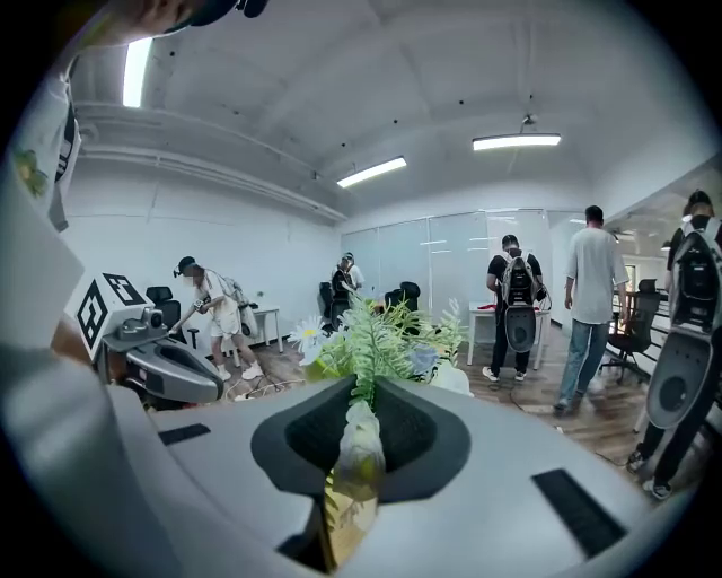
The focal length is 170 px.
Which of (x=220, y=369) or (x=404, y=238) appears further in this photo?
(x=404, y=238)

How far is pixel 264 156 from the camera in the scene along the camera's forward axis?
8.519ft

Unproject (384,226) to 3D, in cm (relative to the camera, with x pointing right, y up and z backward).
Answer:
(47.2, 153.0, -390.7)

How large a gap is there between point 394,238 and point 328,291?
2.068 metres

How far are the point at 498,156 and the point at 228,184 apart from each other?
16.683ft

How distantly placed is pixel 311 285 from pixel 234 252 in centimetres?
191.9

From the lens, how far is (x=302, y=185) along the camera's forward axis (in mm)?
3480

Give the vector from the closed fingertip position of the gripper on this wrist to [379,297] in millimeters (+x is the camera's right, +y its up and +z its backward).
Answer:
(365, -108, -3868)

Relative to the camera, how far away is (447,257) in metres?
3.204

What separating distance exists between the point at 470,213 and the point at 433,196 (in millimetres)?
876

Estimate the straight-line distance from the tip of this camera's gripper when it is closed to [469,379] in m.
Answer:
2.346

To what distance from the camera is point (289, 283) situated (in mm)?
3559

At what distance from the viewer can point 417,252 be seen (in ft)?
11.533

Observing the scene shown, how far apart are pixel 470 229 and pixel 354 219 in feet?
9.203

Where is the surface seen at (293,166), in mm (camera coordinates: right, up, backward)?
(-1507, 2658, -3038)

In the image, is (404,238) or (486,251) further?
(404,238)

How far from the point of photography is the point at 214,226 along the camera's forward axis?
2214mm

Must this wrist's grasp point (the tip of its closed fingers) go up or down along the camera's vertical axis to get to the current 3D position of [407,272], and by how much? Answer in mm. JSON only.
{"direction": "up", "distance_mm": 443}

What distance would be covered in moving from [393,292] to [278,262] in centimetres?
268.0

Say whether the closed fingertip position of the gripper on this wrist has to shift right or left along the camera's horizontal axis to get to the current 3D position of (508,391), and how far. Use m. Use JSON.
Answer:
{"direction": "right", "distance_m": 1.583}

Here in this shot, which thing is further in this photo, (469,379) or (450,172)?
(450,172)

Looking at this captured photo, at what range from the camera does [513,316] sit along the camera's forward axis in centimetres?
147.1

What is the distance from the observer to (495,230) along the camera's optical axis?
2.697 metres

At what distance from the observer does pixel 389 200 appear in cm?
380.9

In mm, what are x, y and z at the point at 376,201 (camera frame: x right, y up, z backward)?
(298, 2230, -3987)
